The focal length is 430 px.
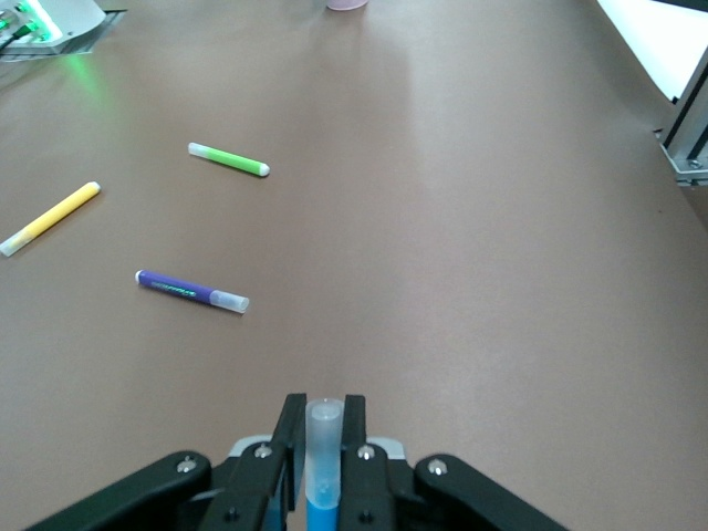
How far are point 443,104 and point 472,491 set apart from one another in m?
0.565

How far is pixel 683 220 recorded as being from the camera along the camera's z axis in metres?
0.417

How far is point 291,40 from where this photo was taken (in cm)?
75.7

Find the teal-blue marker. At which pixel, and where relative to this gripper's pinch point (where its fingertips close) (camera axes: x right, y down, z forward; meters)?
(322,443), offset (-0.001, 0.000, -0.018)

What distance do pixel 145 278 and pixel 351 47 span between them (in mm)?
516

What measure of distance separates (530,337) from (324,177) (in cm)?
29.7

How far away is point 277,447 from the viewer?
0.121 metres

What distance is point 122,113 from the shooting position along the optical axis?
0.672 metres

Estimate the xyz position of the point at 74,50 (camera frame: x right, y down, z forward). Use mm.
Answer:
(-563, -433, 846)

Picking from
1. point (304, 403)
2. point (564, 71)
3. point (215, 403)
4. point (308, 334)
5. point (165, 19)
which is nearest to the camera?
point (304, 403)

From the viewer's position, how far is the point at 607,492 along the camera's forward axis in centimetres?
28.6

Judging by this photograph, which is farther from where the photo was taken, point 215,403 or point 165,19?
point 165,19

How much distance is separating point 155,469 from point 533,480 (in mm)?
273

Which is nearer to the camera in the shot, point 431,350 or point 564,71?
point 431,350

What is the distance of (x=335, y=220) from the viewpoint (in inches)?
18.62

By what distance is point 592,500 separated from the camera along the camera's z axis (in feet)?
0.932

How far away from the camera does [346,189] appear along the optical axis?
1.647ft

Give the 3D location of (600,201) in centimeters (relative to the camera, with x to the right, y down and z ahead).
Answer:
(25.5, -6.8, 44.5)
